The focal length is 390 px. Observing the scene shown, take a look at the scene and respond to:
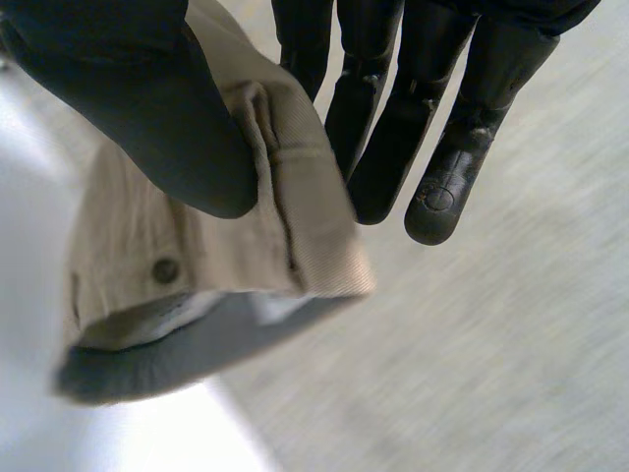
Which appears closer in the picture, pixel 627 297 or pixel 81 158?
pixel 627 297

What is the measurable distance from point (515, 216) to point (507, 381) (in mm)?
236

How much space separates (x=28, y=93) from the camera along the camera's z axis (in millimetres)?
748

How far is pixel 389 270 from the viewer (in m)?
0.59

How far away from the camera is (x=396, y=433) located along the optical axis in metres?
0.56

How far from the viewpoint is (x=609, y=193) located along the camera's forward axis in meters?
0.55

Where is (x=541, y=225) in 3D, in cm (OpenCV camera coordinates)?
(33.6, -1.0, 56.1)

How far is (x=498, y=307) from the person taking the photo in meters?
0.56

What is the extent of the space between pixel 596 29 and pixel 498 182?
275 millimetres

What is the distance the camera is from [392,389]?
0.57 m

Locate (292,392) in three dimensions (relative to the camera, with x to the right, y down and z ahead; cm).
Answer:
(-2.9, 24.6, 59.5)

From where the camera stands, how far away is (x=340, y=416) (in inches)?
22.79

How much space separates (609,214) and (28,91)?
1031 mm

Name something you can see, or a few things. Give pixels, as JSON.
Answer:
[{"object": "small dark button", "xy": [165, 270]}, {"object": "thick waistband", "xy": [296, 237]}]

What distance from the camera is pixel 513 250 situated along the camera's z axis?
1.851ft

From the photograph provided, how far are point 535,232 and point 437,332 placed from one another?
0.20 m

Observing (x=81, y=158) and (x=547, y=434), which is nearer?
(x=547, y=434)

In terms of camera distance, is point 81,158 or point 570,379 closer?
point 570,379
